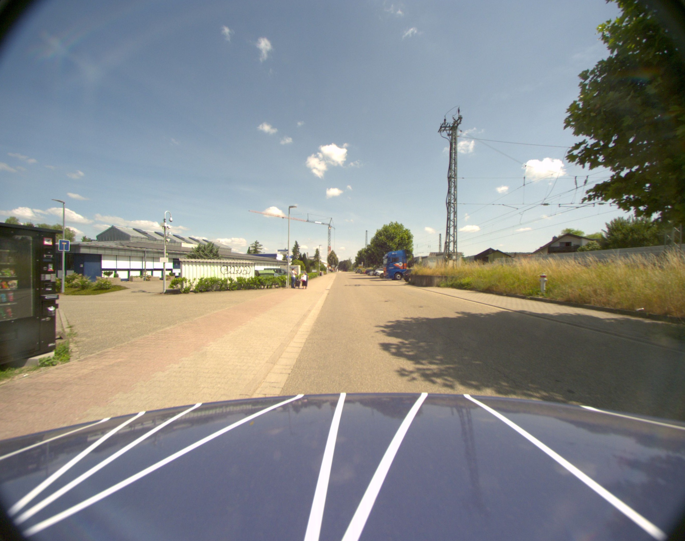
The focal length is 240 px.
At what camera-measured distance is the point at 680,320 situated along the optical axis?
243 inches

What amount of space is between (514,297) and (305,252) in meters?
48.8

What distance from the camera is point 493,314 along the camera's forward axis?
8.75 metres

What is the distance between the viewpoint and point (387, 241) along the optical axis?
120 feet

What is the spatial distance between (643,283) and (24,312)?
15219mm

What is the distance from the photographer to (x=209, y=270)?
52.8 ft

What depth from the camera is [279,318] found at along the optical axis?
797 centimetres

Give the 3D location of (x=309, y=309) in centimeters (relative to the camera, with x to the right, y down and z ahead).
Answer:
(-142, 149, 998)

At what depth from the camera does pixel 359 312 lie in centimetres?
962

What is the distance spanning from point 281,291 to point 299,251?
42699 millimetres

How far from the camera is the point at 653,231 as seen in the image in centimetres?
547

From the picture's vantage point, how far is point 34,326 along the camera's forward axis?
140 inches

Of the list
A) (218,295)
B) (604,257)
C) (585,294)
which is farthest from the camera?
(604,257)

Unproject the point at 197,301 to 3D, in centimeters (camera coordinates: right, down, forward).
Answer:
(-762, 145, 1248)

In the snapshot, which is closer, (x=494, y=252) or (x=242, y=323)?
(x=242, y=323)

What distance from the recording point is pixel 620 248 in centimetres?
2698

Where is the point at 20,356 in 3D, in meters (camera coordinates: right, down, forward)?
(-4.50, 1.16, 3.34)

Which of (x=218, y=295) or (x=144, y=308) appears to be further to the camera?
(x=218, y=295)

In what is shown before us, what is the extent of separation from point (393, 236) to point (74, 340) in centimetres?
3487

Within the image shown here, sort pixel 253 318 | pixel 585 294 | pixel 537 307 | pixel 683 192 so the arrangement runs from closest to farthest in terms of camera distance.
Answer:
1. pixel 683 192
2. pixel 253 318
3. pixel 585 294
4. pixel 537 307

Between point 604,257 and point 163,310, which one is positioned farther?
point 604,257

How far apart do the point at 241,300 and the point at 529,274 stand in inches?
578

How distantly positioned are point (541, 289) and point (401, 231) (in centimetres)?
2753
